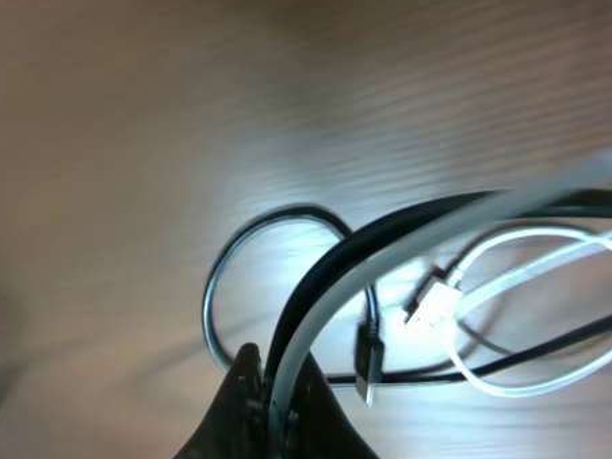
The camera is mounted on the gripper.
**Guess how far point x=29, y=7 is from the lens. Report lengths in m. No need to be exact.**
approx. 0.17 metres

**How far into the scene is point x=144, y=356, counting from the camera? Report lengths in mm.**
approx. 238 millimetres

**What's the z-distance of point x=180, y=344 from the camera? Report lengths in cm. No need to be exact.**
approx. 23 centimetres

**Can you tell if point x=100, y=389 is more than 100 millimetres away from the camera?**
yes

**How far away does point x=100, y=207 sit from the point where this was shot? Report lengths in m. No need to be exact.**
approx. 0.20 metres

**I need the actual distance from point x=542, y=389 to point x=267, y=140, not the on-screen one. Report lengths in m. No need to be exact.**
approx. 0.17 metres

